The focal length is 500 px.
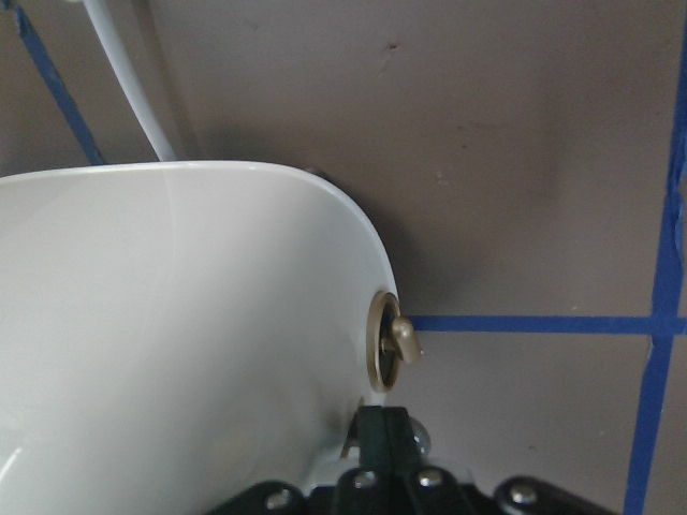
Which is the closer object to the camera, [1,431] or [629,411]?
[1,431]

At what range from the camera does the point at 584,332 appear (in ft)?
0.722

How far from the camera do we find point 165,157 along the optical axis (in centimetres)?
21.4

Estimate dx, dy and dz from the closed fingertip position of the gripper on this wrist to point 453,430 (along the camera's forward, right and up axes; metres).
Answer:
(0.126, 0.049, -0.042)

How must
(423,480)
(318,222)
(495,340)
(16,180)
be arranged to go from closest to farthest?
(423,480) < (318,222) < (16,180) < (495,340)

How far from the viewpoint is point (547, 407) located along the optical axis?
254 mm

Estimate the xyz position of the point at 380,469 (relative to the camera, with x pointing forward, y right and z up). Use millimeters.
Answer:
(119, 7, -52)

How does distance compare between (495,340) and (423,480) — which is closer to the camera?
(423,480)

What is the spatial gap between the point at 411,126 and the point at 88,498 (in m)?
0.154

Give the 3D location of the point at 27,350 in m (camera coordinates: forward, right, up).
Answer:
(0.150, -0.098, -0.029)

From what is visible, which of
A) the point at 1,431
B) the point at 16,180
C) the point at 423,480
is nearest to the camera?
the point at 423,480

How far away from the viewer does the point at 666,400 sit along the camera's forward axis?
23.0 centimetres

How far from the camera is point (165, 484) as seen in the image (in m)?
0.127

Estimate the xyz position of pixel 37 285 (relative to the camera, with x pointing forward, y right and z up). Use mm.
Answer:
(163, -103, -10)

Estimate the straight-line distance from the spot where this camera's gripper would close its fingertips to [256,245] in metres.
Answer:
0.076

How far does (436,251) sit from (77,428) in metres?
0.147

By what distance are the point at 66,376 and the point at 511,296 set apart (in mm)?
172

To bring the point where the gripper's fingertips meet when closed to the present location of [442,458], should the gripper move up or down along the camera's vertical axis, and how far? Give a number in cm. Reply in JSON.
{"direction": "down", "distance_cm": 6.0}

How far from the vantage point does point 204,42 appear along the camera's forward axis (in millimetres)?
188

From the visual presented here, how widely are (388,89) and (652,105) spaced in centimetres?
8.7

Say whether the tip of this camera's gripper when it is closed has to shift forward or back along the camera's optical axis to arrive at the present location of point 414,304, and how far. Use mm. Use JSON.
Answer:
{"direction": "forward", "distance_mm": 78}

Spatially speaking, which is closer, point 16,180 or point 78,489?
point 78,489

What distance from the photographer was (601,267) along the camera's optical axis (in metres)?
0.199

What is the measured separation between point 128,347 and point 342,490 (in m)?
0.075

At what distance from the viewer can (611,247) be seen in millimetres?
193

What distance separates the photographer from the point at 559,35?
155 mm

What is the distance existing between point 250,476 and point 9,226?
132 millimetres
